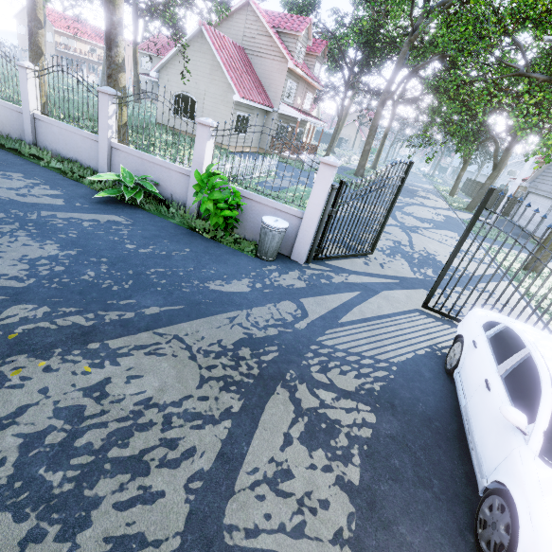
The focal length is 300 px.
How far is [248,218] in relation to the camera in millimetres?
7947

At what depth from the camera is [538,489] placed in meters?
2.69

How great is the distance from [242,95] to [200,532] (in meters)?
20.6

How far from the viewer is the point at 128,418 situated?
10.3 feet

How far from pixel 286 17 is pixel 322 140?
1938 inches

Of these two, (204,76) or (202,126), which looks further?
(204,76)

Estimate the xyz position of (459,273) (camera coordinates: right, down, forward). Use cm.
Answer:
(633, -11, 1054)

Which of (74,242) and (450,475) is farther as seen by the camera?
(74,242)

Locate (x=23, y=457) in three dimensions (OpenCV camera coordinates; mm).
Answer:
(-2177, 1560, 2621)

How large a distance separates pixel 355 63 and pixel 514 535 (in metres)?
35.9

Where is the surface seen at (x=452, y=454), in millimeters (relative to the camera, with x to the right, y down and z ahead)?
(2183, 2214, 3855)

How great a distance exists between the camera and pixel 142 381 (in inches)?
141

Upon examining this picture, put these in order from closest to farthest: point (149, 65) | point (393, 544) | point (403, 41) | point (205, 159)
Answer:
point (393, 544), point (205, 159), point (403, 41), point (149, 65)

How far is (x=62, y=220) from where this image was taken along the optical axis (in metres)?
6.43

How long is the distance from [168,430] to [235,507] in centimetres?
98

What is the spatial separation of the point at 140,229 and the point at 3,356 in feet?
13.6

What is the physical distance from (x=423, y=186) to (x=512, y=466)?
4295cm

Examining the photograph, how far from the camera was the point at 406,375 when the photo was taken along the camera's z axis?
195 inches

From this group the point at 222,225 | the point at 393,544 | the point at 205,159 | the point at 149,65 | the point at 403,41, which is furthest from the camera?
the point at 149,65

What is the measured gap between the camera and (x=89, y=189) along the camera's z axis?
8322 millimetres

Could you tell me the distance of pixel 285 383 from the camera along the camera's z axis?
162 inches

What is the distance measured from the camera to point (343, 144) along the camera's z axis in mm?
70209

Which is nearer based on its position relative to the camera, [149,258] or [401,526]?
[401,526]
